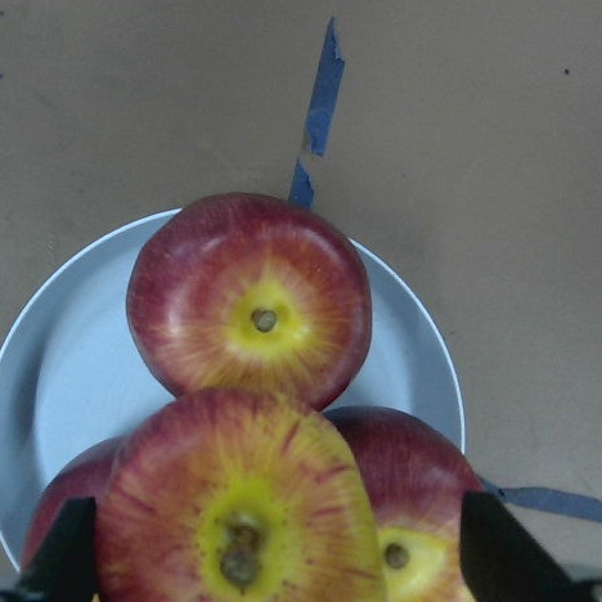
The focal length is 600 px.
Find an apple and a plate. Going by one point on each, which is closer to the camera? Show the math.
Apple: at (247, 293), depth ≈ 17.0 cm
Plate: at (70, 386), depth ≈ 23.7 cm
Comparison: 17.0 < 23.7
Closer: apple
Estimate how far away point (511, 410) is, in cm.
24.9
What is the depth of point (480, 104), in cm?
24.1
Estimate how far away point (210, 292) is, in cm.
16.7
